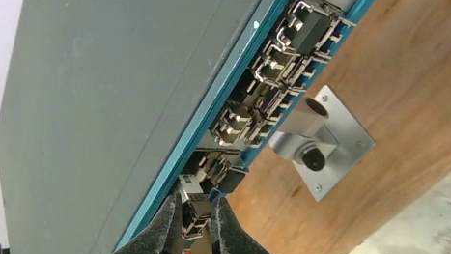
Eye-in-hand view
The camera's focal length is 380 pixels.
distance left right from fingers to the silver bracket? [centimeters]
right by 13.8

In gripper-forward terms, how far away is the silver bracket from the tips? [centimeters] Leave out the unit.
22.0

